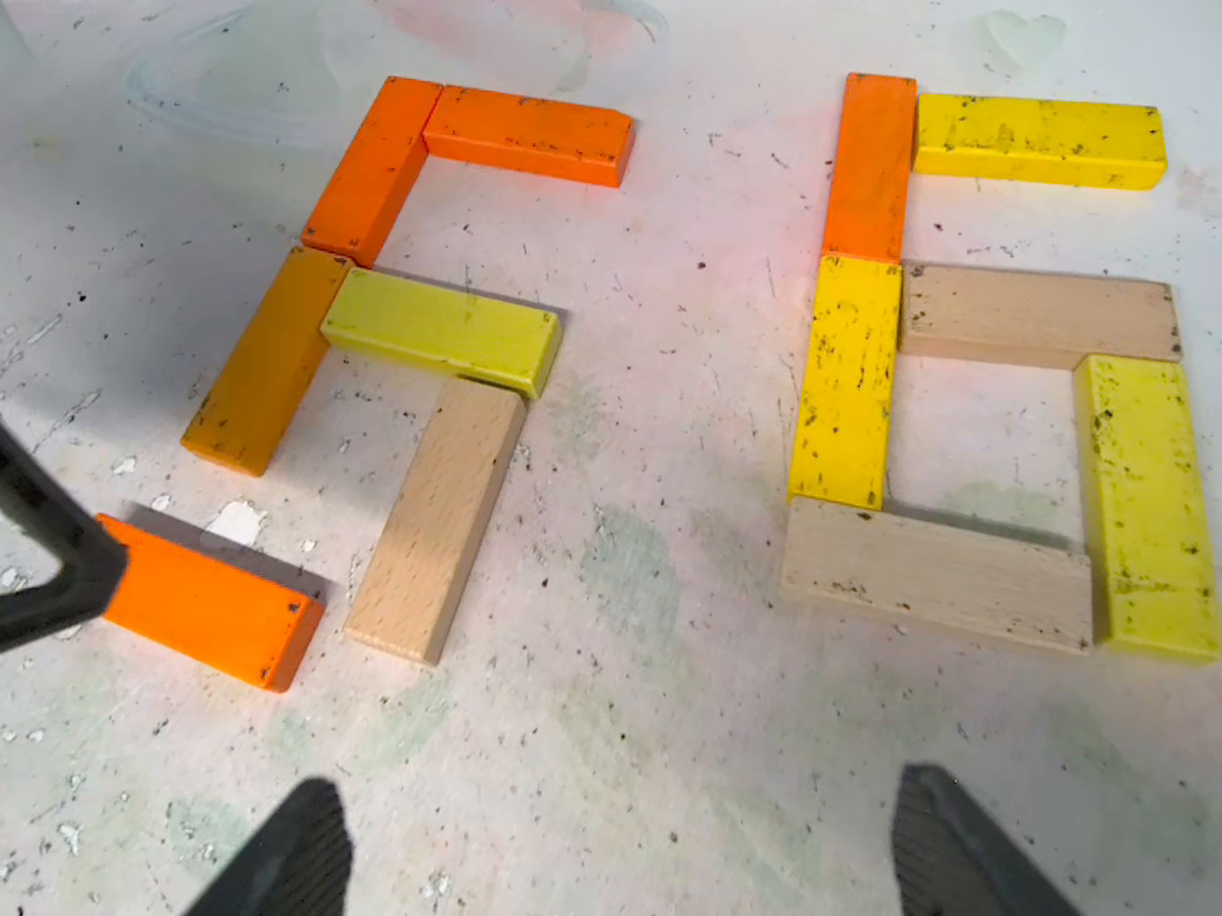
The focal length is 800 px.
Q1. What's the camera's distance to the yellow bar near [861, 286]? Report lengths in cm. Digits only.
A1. 29.4

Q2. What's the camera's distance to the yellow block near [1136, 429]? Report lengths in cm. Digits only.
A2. 25.9

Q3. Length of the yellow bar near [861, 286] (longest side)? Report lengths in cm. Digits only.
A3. 8.8

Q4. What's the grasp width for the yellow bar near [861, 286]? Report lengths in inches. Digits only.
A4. 1.2

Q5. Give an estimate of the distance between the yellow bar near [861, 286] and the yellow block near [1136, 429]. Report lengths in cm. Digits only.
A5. 9.7

